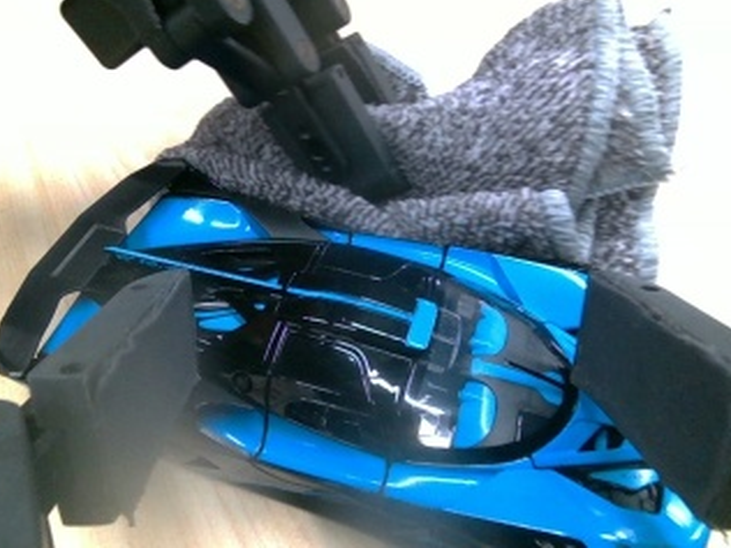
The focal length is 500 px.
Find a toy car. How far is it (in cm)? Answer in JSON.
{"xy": [385, 394], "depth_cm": 9.3}
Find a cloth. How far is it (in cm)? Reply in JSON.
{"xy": [530, 151], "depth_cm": 11.8}
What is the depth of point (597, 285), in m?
0.080
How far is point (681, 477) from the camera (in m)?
0.065
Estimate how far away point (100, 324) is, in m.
0.073
